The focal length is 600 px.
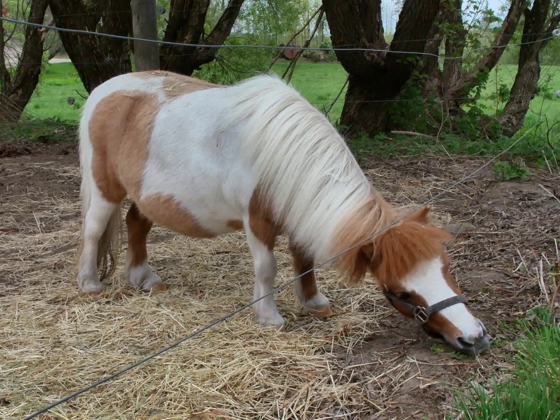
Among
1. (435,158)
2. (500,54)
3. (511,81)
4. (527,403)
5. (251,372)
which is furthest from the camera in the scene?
(511,81)

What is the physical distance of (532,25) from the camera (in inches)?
301

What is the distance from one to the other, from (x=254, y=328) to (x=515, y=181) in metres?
2.73

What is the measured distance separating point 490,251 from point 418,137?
10.3 feet

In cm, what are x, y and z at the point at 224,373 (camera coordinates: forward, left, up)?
(271, 25, -73)

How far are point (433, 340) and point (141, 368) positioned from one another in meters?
1.36

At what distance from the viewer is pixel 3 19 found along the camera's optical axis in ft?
15.6

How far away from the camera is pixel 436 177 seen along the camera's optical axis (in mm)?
5446

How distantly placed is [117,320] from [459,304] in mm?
1889

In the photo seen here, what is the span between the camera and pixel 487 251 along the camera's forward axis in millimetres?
3780

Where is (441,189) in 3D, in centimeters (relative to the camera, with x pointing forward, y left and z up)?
(511, -134, 17)

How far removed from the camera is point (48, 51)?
13.8 metres

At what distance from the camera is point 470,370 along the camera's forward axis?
2.52 metres

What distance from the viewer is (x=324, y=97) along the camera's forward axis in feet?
28.8

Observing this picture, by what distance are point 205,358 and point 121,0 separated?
6.39 metres

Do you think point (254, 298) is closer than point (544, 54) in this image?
Yes

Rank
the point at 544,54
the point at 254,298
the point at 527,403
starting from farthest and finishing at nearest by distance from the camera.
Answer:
the point at 544,54 → the point at 254,298 → the point at 527,403

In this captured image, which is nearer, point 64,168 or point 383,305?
point 383,305

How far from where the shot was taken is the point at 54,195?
578cm

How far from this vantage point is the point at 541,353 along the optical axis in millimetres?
2316

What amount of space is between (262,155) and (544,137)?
4217mm

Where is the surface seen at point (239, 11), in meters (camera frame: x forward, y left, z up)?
(8.93, 0.60, 2.94)

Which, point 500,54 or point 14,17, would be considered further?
point 14,17
